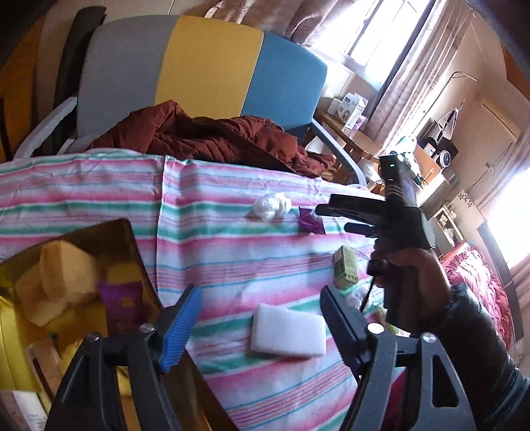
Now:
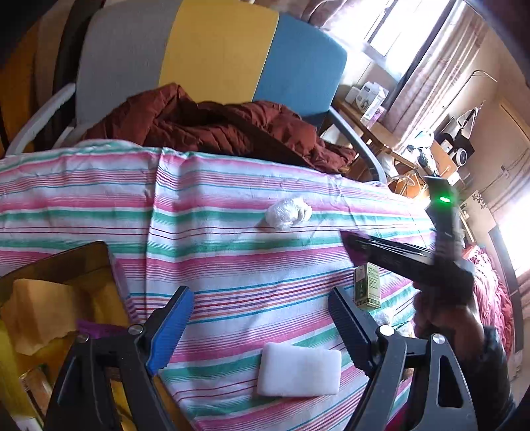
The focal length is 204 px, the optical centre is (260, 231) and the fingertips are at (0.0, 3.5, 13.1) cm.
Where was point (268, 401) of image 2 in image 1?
[262, 359]
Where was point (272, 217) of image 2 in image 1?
[258, 207]
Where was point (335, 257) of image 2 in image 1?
[315, 242]
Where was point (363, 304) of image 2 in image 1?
[341, 279]
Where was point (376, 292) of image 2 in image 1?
[353, 270]
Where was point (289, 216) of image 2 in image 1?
[271, 206]
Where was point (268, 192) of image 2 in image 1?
[254, 190]
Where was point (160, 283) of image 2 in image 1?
[168, 258]
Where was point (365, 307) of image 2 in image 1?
[344, 282]
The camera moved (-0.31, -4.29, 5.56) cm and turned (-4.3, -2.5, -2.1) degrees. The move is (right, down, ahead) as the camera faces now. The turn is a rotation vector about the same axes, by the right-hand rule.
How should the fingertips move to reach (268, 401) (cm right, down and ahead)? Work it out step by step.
Match in image 1: (262, 359)
Lens distortion: too large to triangulate
Depth by eye ≈ 15.6 cm
Right of the camera ≈ 0.8 cm
Down from the camera ≈ 17.5 cm
Offset = (right, down, depth) - fingertips = (0.8, 17.5, 15.6) - (0.0, 3.5, 13.1) = (0.8, 14.0, 2.5) cm
Between the fingers? no
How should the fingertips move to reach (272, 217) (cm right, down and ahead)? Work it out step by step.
Match in image 1: (258, 207)
Lens distortion: small
With the camera's turn undone = (258, 207) rotated by (4.3, 2.5, 2.1) degrees = (268, 191)
Shift in y = 191 - 217 = -26 px
Pixels from centre = 191 - 231 = -40 px
Depth = (focal length × move down - pixels from centre × move ahead) / shift = (204 × (-4.29) - (-40) × 5.56) / (-26) = (-875.16 - (-222.4)) / (-26) = -652.76 / (-26) = 25.1 cm
Right of the camera = (x - centre x) × depth / focal length = (272 - 260) × 25.1 / 204 = 1.5 cm
Down from the camera = (y - centre y) × depth / focal length = (217 - 231) × 25.1 / 204 = -1.7 cm
Offset = (right, down, depth) - fingertips = (1.5, -1.7, 25.1) - (0.0, 3.5, 13.1) = (1.5, -5.2, 12.0) cm
Between the fingers? no
